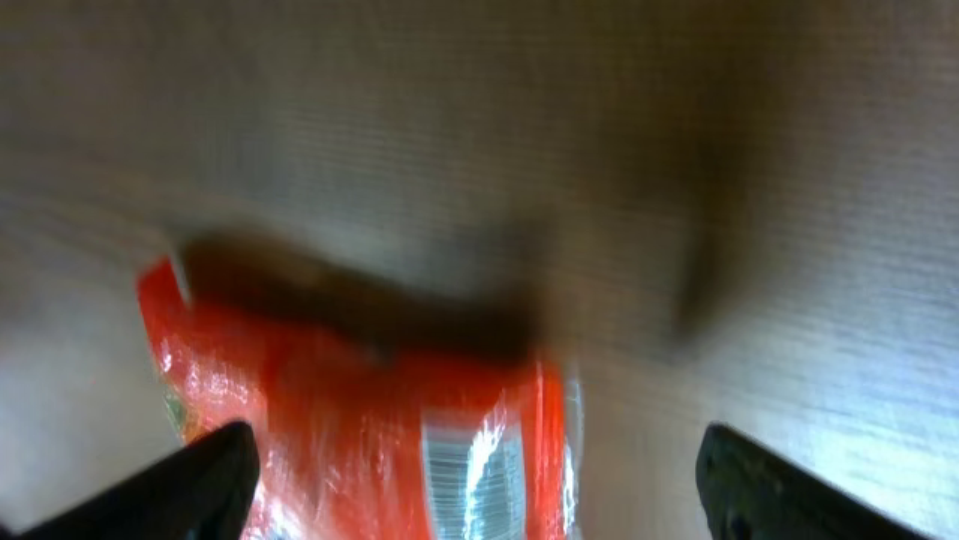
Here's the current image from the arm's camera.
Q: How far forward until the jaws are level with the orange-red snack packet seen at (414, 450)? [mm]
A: Roughly 23 millimetres.
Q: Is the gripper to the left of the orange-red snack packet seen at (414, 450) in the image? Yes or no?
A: no
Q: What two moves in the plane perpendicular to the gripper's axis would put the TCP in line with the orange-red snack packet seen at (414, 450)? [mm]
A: Left: 16 millimetres, then down: 25 millimetres.
